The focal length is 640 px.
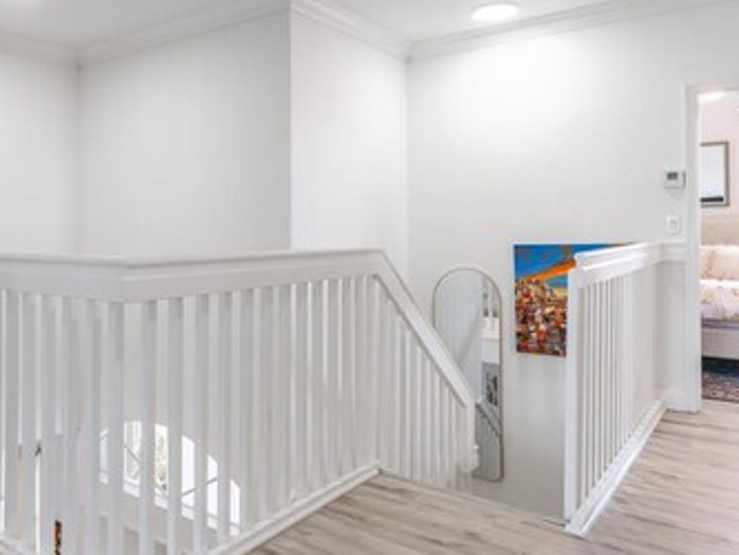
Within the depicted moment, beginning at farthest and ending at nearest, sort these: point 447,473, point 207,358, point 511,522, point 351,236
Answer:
point 351,236 > point 447,473 > point 511,522 > point 207,358

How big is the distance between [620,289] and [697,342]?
57.7 inches

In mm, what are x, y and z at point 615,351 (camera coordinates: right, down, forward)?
(1050, 316, 3168)

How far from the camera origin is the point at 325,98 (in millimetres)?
4048

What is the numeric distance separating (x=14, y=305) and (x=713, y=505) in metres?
2.76

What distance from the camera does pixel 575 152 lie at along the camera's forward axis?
4.56 metres

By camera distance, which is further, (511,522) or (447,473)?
(447,473)

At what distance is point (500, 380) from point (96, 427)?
3.60 m

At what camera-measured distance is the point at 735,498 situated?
3.01 m

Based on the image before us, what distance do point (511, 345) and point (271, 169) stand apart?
2175 millimetres

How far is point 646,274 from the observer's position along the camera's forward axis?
3928 millimetres

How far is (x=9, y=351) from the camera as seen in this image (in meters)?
1.92

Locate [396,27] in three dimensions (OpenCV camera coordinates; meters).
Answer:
(0.16, -1.77, 4.51)

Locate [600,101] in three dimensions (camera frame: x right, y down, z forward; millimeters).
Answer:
(1447, -1165, 4475)

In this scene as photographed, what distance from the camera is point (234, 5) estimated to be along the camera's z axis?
3.80m

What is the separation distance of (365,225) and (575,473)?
7.80 feet

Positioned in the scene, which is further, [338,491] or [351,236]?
[351,236]

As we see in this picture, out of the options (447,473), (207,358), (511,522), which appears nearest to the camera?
(207,358)

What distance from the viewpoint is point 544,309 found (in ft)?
15.4

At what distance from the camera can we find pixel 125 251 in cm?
455

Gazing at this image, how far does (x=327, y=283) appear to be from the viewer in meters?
2.54

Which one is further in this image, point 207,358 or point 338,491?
point 338,491

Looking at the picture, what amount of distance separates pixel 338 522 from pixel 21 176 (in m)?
3.52
